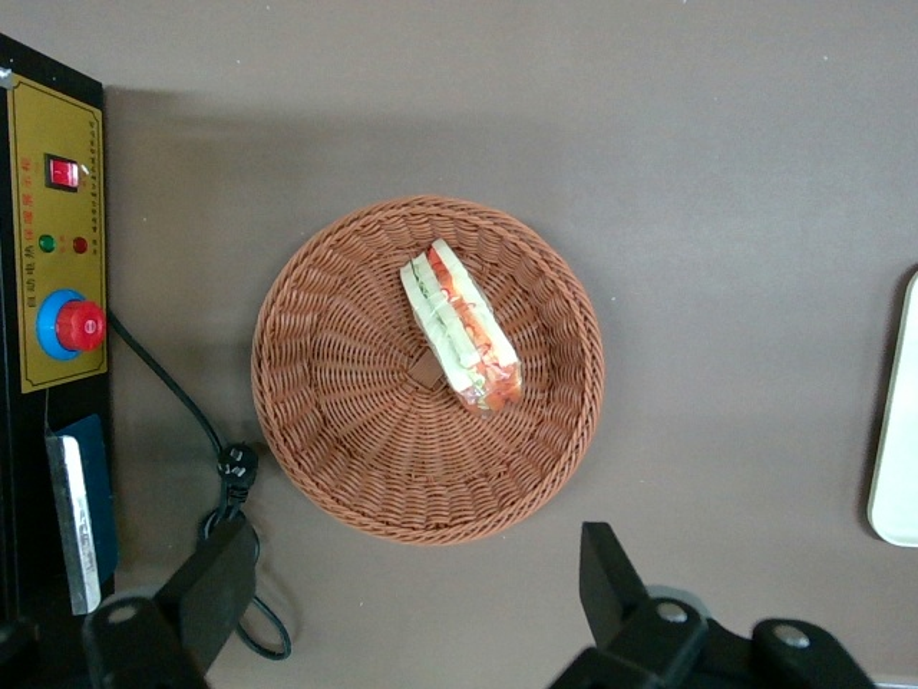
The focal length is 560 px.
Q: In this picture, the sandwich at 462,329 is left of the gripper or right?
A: The sandwich at 462,329? right.
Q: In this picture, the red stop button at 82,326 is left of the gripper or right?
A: The red stop button at 82,326? left.
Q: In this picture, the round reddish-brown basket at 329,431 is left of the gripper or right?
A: The round reddish-brown basket at 329,431? left.
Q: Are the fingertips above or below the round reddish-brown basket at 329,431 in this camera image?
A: In the camera image, the fingertips are below the round reddish-brown basket at 329,431.
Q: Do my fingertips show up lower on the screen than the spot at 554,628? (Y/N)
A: N.
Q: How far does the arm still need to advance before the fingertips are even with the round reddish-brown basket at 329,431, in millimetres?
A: I'd say 344 mm.
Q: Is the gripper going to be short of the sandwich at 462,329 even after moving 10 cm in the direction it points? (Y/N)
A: Y
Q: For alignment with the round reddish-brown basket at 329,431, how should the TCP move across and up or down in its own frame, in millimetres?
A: Shift 110 mm to the left and 79 mm down.
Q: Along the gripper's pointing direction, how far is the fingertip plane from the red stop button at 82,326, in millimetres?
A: 293 mm ahead.
